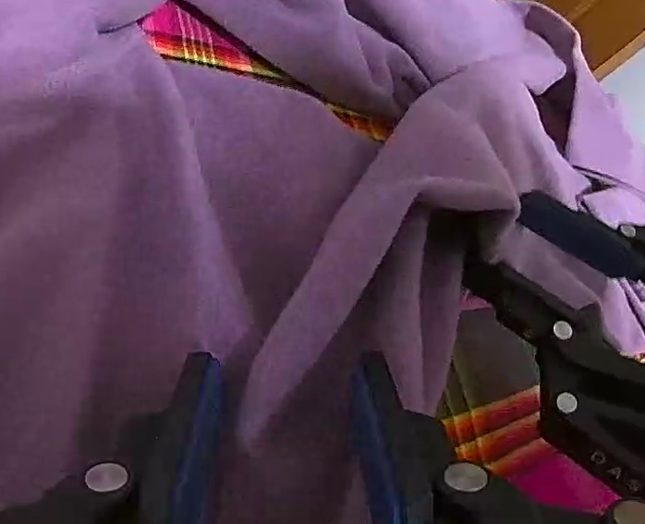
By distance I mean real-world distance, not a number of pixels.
Prompt: What's the straight distance from point (607, 201) over to point (254, 173)? Roughly is fine. Write numbers in words.
Response: twenty-six centimetres

Prompt: Can you tell how far point (607, 201) is from the camera? Roughly is fine. Write numbers in words.
Response: thirty-three centimetres

Prompt: Report the depth value at point (103, 513). Roughly is fine. Write numbers in words.
Response: seven centimetres

Prompt: distance between point (348, 355) and point (410, 10)? Roughly is fine. Write numbers in words.
Response: seventeen centimetres

Prompt: Would you say point (410, 10) is behind point (4, 258), depth-wise, from the camera's view? Answer yes or no.
Response: yes

Prompt: I need to know which of point (186, 259) and point (254, 173) is farther from the camera.
Response: point (254, 173)

Prompt: What's the z-distance of point (348, 355) from the camera? Roughly is fine. Write numbers in words.
Response: fourteen centimetres

